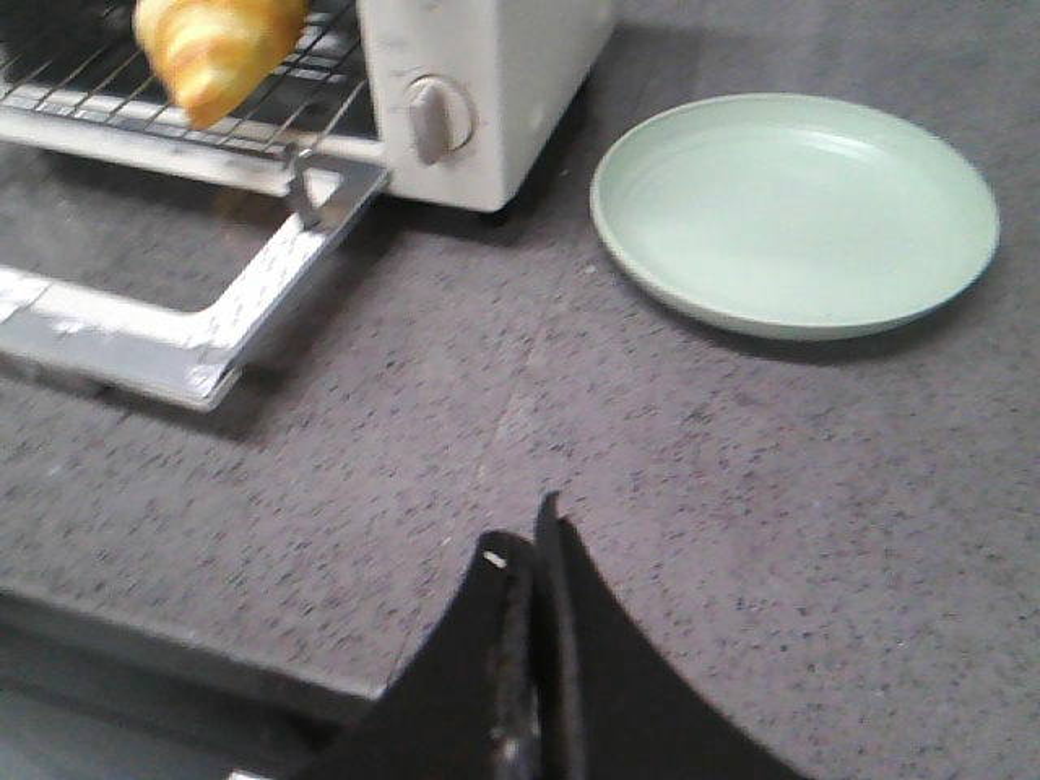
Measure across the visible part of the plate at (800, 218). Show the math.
Real size ≈ 19.3 cm
Edge pixels: (593, 216), (998, 216)
Size in pixels = 998 - 593 = 405 px
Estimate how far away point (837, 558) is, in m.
0.30
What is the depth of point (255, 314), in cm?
34.5
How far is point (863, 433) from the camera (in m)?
0.34
